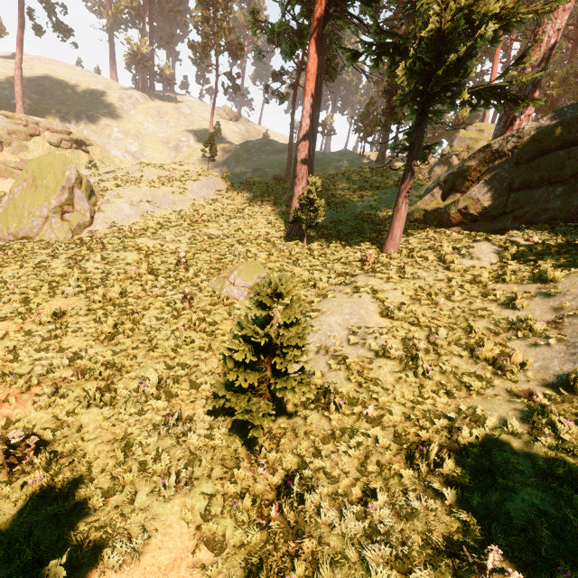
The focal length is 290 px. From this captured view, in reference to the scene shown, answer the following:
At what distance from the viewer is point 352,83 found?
261 ft

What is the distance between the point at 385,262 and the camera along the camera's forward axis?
41.0 ft

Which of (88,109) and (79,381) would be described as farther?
(88,109)

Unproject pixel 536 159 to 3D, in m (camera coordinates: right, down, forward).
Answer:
(11.42, -5.97, 13.31)

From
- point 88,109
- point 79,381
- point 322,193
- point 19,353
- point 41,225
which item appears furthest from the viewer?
point 88,109

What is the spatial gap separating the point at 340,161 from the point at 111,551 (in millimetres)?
43980

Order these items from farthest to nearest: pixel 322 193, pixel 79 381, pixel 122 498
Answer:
pixel 322 193, pixel 79 381, pixel 122 498

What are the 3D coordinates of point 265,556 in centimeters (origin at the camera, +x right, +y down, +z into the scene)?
(-35, 403, 435)

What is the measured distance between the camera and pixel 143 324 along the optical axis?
882 centimetres

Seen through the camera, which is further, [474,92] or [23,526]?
[474,92]

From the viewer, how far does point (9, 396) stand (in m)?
6.45

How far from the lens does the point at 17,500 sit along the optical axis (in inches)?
185

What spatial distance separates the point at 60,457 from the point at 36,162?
19.4 metres

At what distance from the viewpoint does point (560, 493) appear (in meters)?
4.04

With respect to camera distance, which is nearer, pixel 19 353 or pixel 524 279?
pixel 19 353

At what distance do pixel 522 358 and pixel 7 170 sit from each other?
44045mm

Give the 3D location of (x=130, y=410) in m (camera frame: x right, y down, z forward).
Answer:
(-3.43, 2.63, 6.26)

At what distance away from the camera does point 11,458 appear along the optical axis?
497 centimetres

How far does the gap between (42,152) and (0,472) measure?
44.1 metres

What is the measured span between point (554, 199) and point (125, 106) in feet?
225

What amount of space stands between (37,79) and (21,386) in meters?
73.6

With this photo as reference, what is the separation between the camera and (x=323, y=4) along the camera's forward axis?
15062 millimetres

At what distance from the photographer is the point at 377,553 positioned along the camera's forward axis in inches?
156
